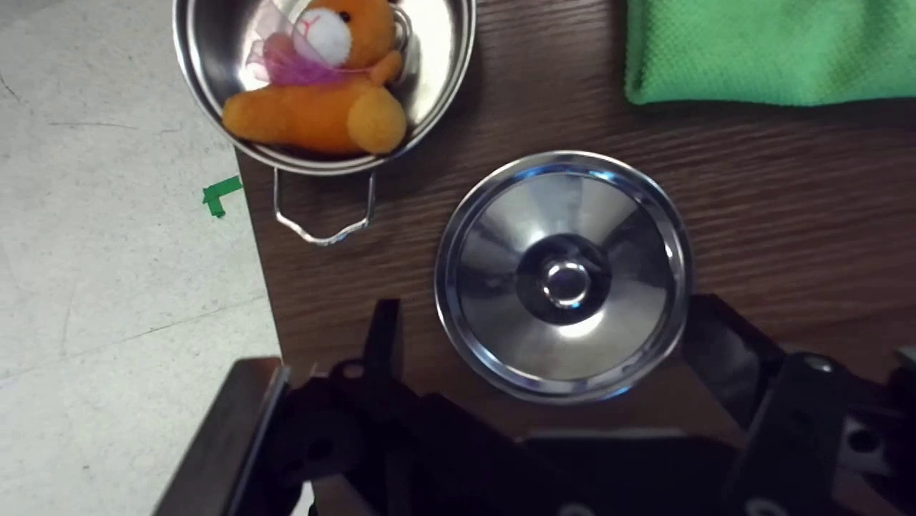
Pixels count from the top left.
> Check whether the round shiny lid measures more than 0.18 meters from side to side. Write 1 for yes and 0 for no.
0
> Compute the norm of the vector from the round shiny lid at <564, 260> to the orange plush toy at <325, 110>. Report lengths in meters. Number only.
0.104
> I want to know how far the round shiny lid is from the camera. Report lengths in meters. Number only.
0.205
